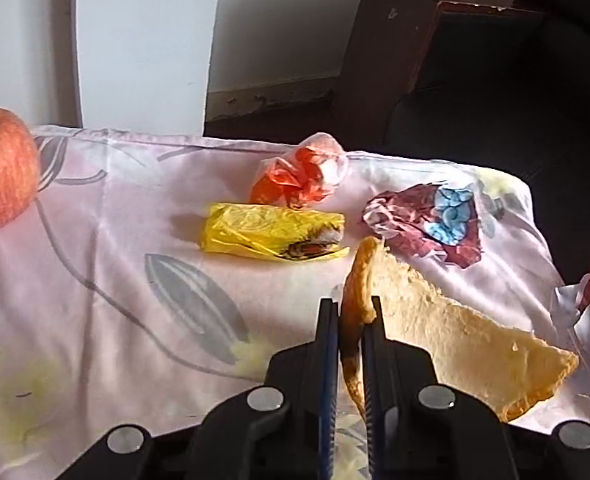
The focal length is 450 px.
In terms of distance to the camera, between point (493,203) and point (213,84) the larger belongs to point (213,84).
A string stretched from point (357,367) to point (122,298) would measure 0.186 metres.
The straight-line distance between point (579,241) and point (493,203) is 0.328 metres.
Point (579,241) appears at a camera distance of 0.585 metres.
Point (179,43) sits 0.791 metres from the camera.
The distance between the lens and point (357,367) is 0.120 metres.
